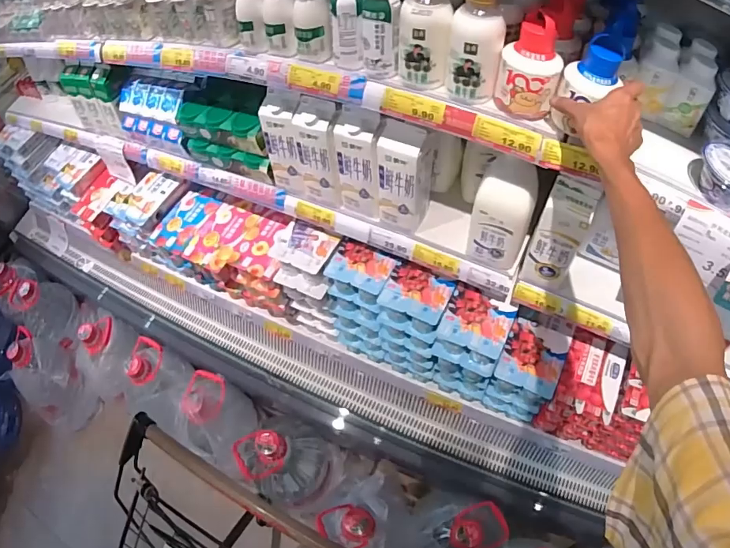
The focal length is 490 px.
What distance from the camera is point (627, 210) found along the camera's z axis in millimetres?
389

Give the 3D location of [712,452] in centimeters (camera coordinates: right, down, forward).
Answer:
(19.2, 9.7, 20.6)

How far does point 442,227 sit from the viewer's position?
89.6 centimetres

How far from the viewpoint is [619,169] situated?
41.7cm

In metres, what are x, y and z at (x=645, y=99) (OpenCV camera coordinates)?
(0.367, -0.253, 0.553)

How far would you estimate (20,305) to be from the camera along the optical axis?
1.399 metres

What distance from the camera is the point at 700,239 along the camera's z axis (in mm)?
533

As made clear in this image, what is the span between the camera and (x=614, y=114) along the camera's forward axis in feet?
1.501

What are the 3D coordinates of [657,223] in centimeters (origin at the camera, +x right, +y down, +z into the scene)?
(24.4, -5.0, 35.6)

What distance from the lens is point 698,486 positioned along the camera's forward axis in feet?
0.649

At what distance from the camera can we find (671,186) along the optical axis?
0.536 m

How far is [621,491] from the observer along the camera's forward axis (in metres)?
0.274
